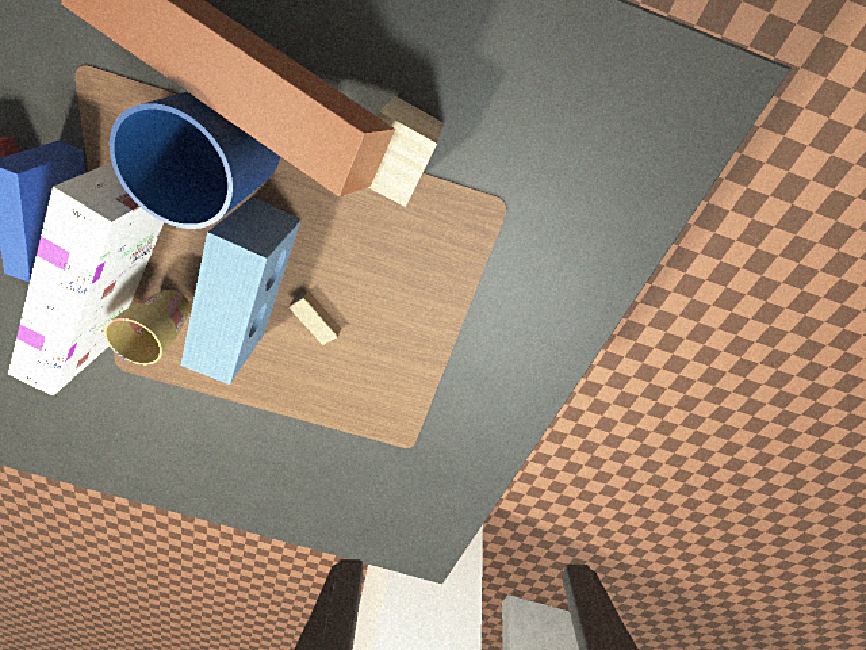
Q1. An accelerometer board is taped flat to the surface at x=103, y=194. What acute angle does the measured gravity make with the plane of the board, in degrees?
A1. 0

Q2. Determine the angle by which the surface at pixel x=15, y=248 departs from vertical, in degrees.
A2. 90

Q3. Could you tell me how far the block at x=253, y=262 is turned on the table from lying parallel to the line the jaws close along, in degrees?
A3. 66

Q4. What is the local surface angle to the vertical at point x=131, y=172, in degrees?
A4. 0

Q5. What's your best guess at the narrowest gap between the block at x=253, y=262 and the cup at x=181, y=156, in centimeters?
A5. 0.8

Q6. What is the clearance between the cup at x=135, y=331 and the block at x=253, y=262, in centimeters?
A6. 2.6

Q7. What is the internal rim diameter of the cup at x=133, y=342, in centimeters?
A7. 5.4

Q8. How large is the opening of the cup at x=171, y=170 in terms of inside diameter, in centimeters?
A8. 8.4

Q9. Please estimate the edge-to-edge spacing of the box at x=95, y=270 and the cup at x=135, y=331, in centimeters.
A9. 1.3

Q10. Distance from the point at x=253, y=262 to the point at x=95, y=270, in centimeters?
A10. 13.8

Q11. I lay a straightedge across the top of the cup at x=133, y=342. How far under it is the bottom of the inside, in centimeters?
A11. 7.3

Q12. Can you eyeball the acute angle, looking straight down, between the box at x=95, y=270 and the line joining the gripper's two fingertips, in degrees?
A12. 55

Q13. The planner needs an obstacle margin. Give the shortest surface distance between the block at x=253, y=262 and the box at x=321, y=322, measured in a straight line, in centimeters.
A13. 1.8

